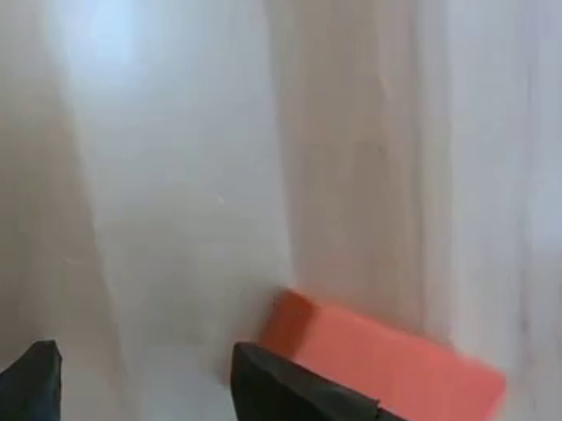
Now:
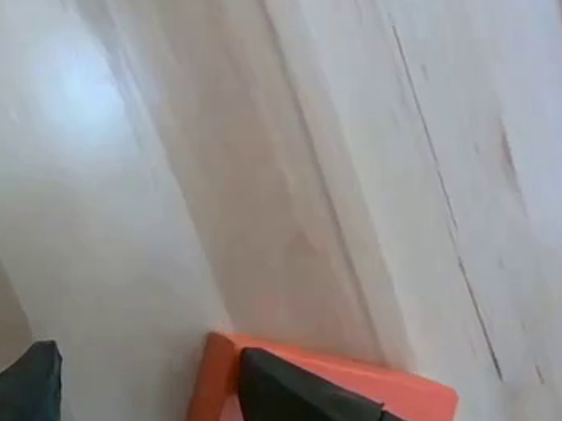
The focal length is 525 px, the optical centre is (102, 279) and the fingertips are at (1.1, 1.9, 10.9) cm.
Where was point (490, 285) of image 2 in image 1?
[545, 246]
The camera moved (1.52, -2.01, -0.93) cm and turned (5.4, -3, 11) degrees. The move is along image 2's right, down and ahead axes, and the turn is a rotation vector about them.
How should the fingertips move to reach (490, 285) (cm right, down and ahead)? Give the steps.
Match in image 1: (545, 246)
Lens distortion: small
With the camera's turn undone = (545, 246) rotated by (-5.4, 3, -11) degrees = (579, 205)
Parallax in x = 579 − 490 = 89 px
Pixels from centre = 579 − 102 = 477 px
Depth = (focal length × move right − pixels from centre × move ahead) ÷ parallax = (525 × 1.52 − 477 × (-0.93)) ÷ 89 = (798 − (-443.61)) ÷ 89 = 1241.61 ÷ 89 = 14.0 cm
Right of the camera = (x − centre x) × depth ÷ focal length = (490 − 102) × 14.0 ÷ 525 = 10.3 cm
Down from the camera = (y − centre y) × depth ÷ focal length = (285 − 279) × 14.0 ÷ 525 = 0.2 cm
From the fingertips = (right, down, depth) − fingertips = (10.3, 0.2, 14.0) − (1.1, 1.9, 10.9) = (9.2, -1.7, 3.1) cm
If I closed now, would that point be between the fingertips? no
